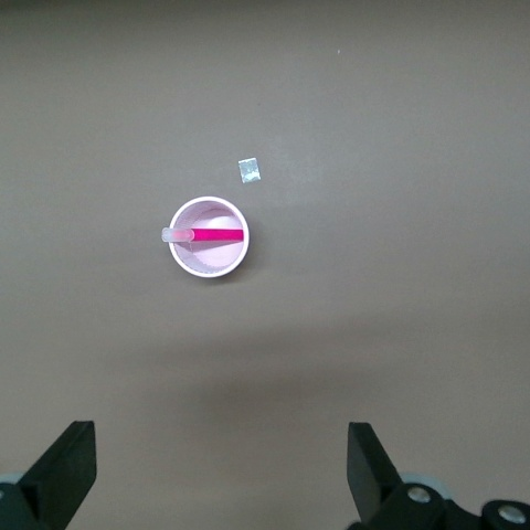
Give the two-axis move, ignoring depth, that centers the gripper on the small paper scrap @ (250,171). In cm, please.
right: 1 centimeter, then up: 16 centimeters

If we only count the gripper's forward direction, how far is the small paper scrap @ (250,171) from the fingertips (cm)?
41 centimeters

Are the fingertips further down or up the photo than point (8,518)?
up

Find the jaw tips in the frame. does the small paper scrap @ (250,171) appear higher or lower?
higher

